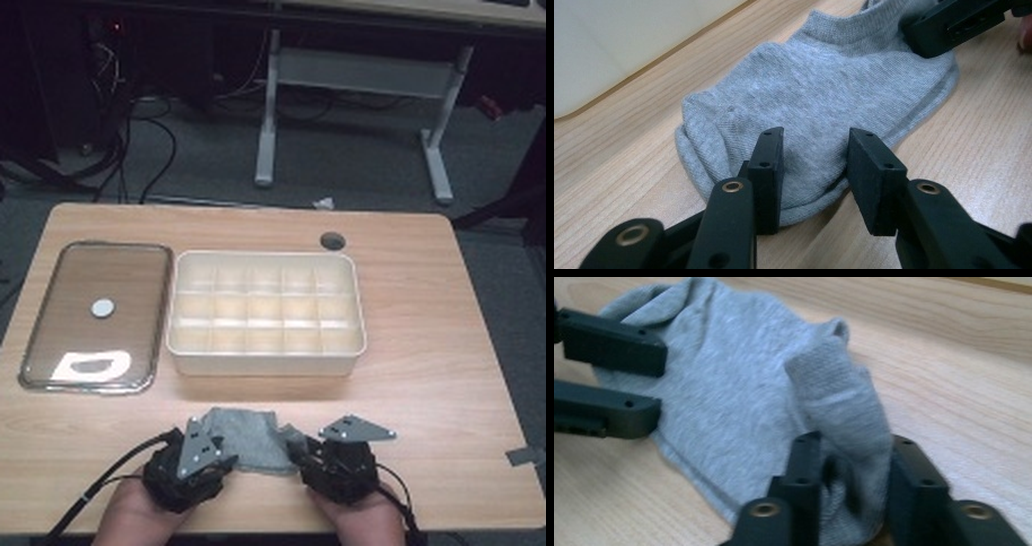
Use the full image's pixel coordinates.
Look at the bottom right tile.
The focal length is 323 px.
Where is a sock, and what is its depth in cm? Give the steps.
Position in the image: (732, 391)
Edge pixels: (681, 472), (847, 327)
Size in the image = √((847 - 681)² + (472 - 327)²) = 220 px
Real size ≈ 8.8 cm
Depth = focal length · real size / size in the image = 323 · 8.8 / 220 = 12.9 cm
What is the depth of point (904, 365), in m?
0.136
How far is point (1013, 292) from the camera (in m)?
0.143
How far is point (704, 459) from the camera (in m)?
0.114
